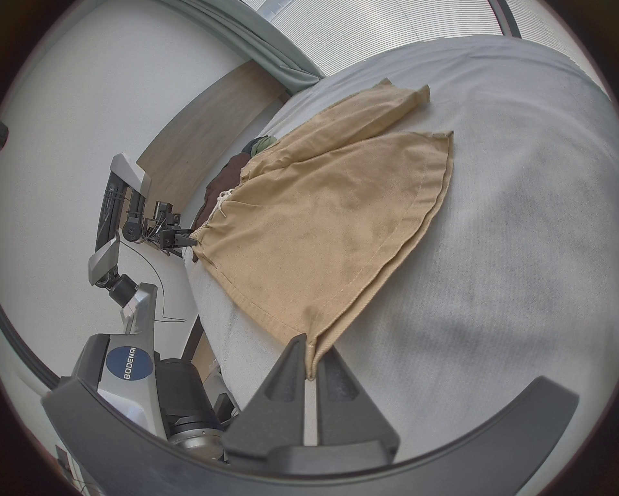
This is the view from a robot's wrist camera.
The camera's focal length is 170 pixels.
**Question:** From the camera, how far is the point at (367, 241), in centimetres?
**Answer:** roughly 12.9 centimetres

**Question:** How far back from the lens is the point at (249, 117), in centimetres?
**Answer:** roughly 93.3 centimetres

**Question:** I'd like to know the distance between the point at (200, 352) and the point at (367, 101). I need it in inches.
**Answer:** roughly 61.9 inches

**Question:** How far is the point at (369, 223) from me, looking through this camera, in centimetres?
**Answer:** roughly 13.8 centimetres

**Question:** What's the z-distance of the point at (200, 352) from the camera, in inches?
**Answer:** roughly 38.5 inches

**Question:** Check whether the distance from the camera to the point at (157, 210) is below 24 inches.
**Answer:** yes

